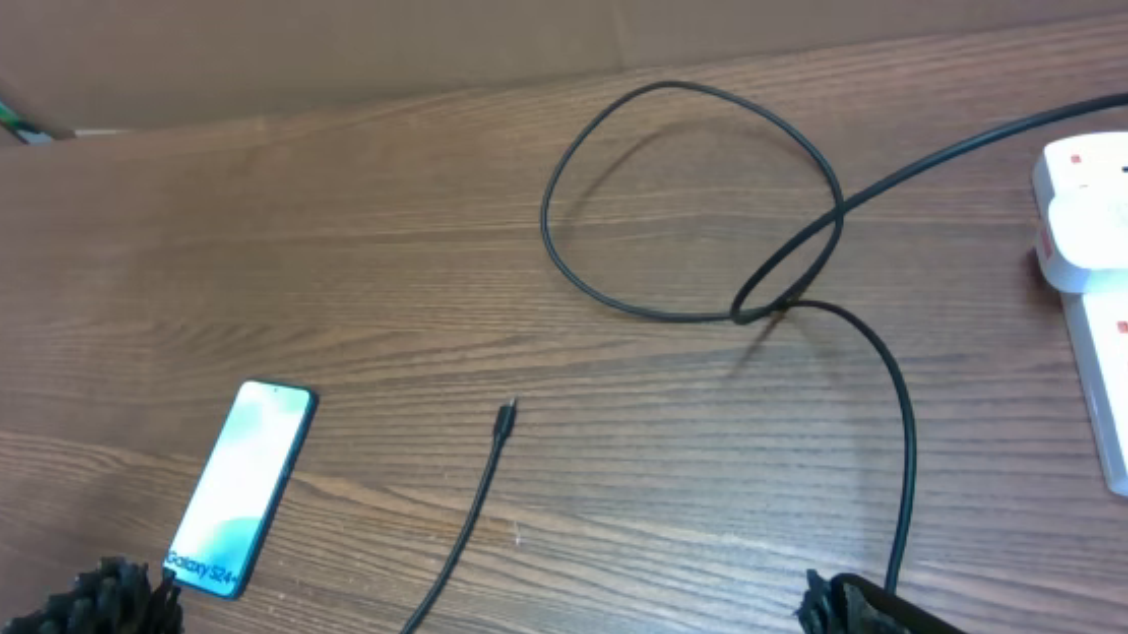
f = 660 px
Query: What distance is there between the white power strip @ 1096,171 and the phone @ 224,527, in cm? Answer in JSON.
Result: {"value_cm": 58.4}
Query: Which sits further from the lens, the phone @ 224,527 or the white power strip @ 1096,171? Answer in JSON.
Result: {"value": "phone"}
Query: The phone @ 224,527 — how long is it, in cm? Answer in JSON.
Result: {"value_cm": 15.7}
